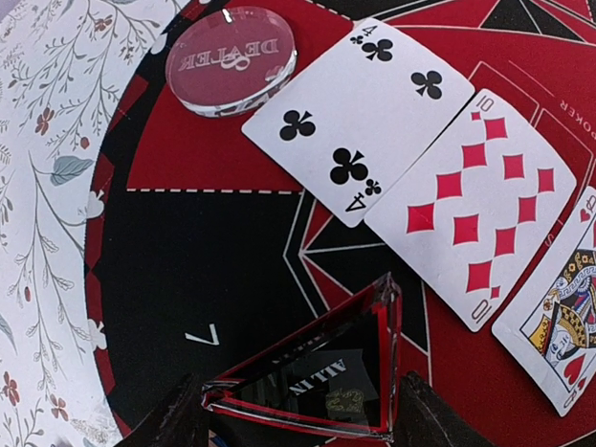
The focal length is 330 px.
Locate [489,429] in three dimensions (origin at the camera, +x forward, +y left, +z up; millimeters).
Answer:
(94, -75, -80)

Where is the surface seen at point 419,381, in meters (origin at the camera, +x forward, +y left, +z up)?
(0.081, -0.035, -0.045)

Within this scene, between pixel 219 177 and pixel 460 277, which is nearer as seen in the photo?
pixel 460 277

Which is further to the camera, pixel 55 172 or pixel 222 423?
pixel 55 172

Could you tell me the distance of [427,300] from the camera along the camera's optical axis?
0.108 m

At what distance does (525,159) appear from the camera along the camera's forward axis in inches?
4.36

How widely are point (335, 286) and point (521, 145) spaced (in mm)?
98

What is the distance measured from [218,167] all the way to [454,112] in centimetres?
10.0

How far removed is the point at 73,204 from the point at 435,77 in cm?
18.0

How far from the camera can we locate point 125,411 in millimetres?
112

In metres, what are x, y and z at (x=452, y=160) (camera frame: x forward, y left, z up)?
(0.115, -0.060, 0.024)

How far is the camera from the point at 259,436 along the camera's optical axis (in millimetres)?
104

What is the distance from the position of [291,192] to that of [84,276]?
102 millimetres

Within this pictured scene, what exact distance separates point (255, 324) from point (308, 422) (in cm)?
4.0

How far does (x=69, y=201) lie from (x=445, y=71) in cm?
18.9

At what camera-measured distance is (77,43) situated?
0.162 metres

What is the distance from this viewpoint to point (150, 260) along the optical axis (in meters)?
0.123

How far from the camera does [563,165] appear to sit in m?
0.109

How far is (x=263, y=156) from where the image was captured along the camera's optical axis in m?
0.126

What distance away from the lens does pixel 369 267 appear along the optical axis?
0.370 feet
